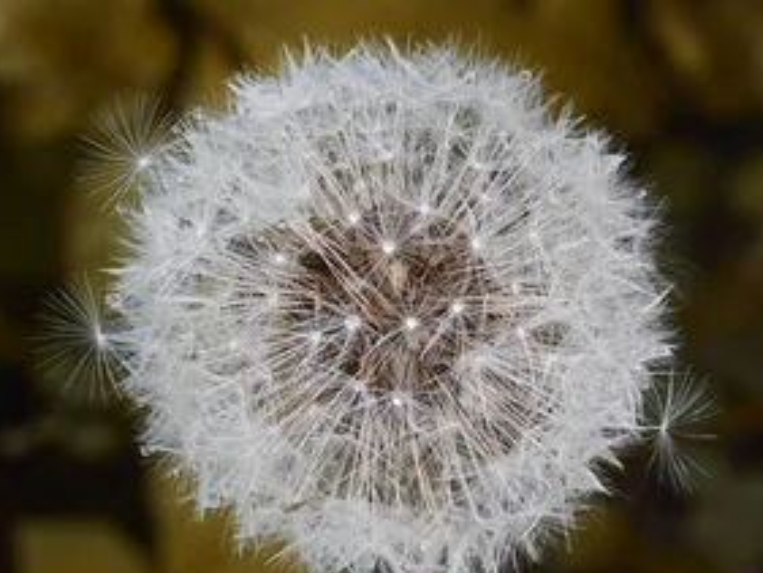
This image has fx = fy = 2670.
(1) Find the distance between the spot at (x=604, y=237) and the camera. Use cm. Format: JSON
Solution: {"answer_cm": 20.4}
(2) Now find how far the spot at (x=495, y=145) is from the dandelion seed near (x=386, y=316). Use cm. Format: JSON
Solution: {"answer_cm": 1.6}
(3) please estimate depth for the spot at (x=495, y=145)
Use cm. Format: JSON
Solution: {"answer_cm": 20.7}
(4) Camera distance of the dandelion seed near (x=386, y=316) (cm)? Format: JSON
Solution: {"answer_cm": 20.5}
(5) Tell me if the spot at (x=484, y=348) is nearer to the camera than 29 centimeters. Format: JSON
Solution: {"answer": true}
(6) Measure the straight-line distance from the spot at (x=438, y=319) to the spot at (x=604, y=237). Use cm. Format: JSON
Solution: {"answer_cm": 1.4}
